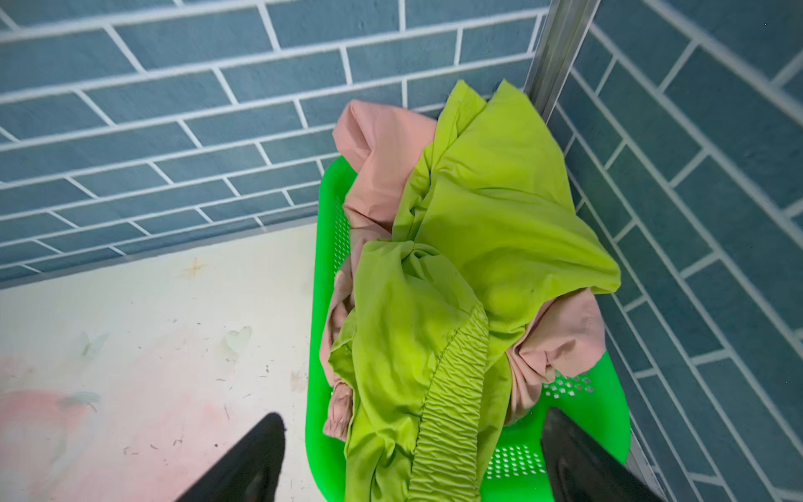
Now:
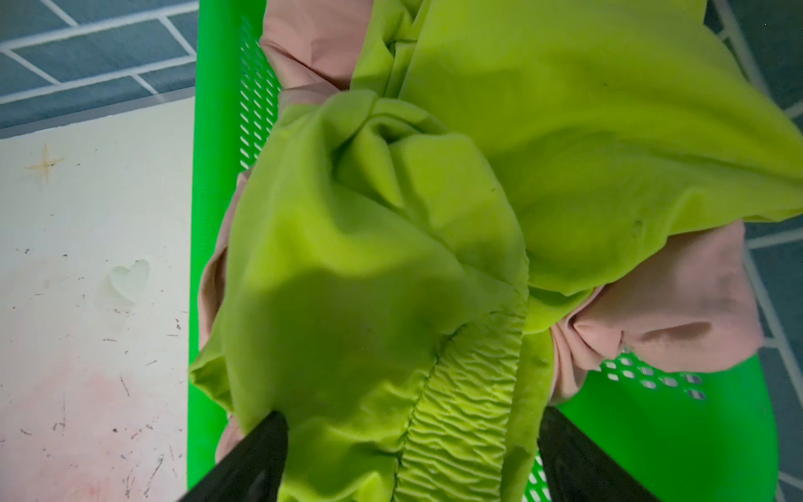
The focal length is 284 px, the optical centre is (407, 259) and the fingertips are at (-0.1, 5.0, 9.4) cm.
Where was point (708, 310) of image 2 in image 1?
[573, 333]
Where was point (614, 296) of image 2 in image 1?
[536, 334]
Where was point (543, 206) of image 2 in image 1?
[491, 286]
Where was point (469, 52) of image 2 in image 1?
[450, 218]
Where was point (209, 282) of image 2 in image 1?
[330, 317]
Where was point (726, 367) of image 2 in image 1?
[593, 364]
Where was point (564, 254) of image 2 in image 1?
[504, 309]
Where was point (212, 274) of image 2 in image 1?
[332, 313]
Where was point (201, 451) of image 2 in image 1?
[315, 410]
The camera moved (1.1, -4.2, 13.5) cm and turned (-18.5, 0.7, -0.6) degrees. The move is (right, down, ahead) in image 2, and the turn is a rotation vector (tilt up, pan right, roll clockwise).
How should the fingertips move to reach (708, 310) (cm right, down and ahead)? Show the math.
Match in image 1: (573, 333)
Lens distortion: small
Without the rotation = (573, 333) rotated by (18.5, -0.7, 0.6) degrees = (563, 241)
Parallax in x = 563 - 708 = -145 px
Pixels from centre = 563 - 407 = 156 px
Depth = (focal length · move right - pixels from centre · move ahead) / parallax = (284 · 1.1 - 156 · 13.5) / (-145) = (312.4 - 2106) / (-145) = -1793.6 / (-145) = 12.4 cm
Right of the camera = (x - centre x) · depth / focal length = (708 - 407) · 12.4 / 284 = 13.1 cm
Down from the camera = (y - centre y) · depth / focal length = (310 - 259) · 12.4 / 284 = 2.2 cm
From the fingertips = (right, down, depth) - fingertips = (13.1, 2.2, 12.4) - (-0.1, 5.0, 9.4) = (13.2, -2.8, 3.0) cm
Between the fingers? no
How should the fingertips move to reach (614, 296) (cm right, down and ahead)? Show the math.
Match in image 1: (536, 334)
Lens distortion: small
Without the rotation = (536, 334) rotated by (18.5, -0.7, 0.6) degrees = (528, 242)
Parallax in x = 528 - 614 = -86 px
Pixels from centre = 528 - 407 = 121 px
Depth = (focal length · move right - pixels from centre · move ahead) / parallax = (284 · 1.1 - 121 · 13.5) / (-86) = (312.4 - 1633.5) / (-86) = -1321.1 / (-86) = 15.4 cm
Right of the camera ≈ 11.2 cm
Down from the camera ≈ 1.8 cm
From the fingertips = (right, down, depth) - fingertips = (11.2, 1.8, 15.4) - (-0.1, 5.0, 9.4) = (11.3, -3.2, 6.0) cm
Between the fingers? no
